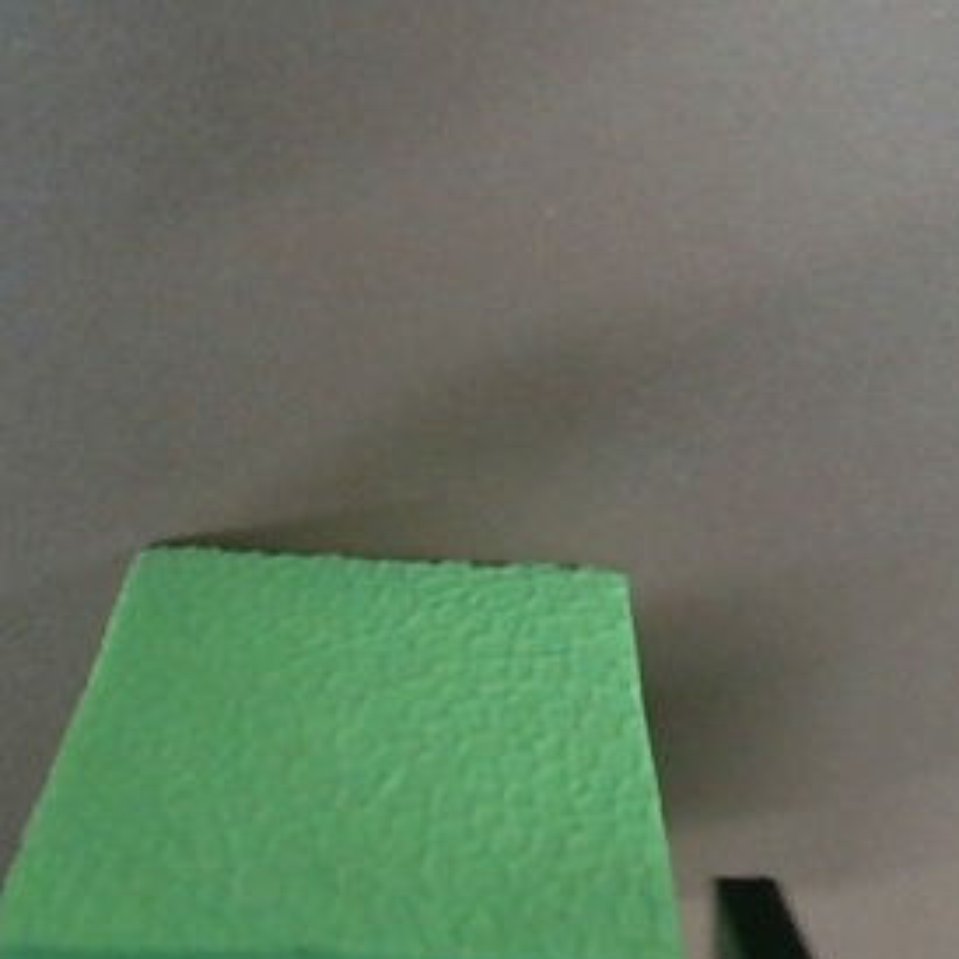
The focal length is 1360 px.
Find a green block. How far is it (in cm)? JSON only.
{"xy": [341, 911], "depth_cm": 11.7}
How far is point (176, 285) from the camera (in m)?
0.148
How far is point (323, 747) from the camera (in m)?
0.134
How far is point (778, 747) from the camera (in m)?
0.180
